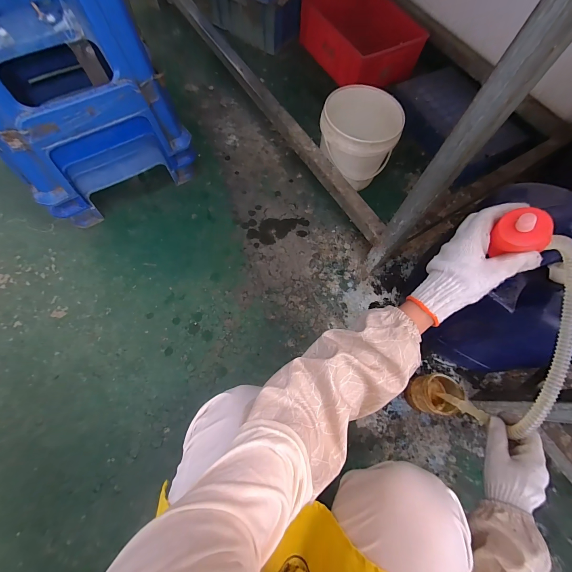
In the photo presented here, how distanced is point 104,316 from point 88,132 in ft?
1.419

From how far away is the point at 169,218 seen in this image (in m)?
0.838

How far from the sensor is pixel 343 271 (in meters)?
0.803

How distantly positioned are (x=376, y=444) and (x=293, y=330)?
0.325m

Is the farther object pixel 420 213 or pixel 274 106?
pixel 274 106

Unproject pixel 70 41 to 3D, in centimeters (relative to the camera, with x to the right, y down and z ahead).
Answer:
(-40.3, -45.6, 51.9)

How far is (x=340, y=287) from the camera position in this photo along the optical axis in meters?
0.784

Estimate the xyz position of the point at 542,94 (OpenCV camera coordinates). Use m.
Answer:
(0.814, -0.608, 0.885)

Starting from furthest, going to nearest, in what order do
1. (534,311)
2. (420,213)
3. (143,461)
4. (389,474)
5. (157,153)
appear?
1. (157,153)
2. (143,461)
3. (420,213)
4. (534,311)
5. (389,474)

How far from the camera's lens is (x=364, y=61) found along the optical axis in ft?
3.216

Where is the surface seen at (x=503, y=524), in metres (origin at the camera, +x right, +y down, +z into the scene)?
(0.271, 0.297, 0.347)

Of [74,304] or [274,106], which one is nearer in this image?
[74,304]

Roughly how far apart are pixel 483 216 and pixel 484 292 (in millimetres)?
90

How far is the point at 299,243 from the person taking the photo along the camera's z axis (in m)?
0.822

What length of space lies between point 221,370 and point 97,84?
685 millimetres

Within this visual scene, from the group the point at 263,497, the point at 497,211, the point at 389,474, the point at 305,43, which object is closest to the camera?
the point at 263,497

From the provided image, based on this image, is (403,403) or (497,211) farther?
(403,403)

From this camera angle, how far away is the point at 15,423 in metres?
0.619

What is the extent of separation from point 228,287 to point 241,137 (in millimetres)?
561

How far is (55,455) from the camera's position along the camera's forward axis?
60.6 centimetres

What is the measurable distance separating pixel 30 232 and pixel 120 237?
253 mm

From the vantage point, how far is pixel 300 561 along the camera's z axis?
0.381m

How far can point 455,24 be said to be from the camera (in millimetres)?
1066
